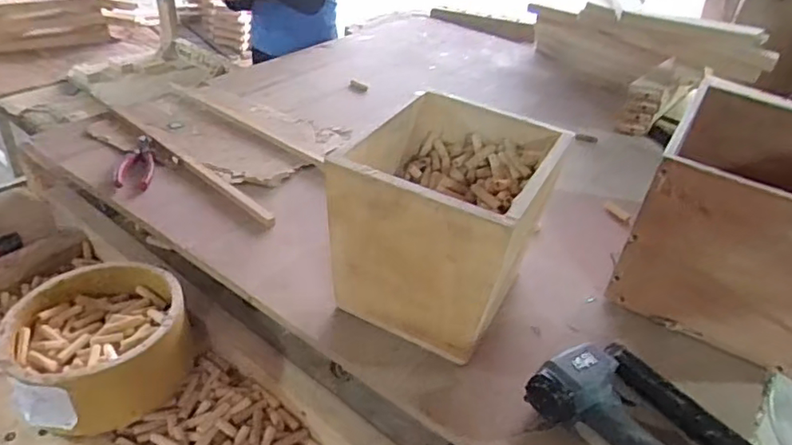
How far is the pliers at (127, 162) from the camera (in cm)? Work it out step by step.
Edges: (143, 135), (143, 191)
Physical size across the line of sight ≈ 9.7 cm
Apparent size = 191 - 135 = 56 px
Focal length ≈ 580 px
Distance = focal length · physical size / apparent size = 580 · 9.7 / 56 = 100.5 cm
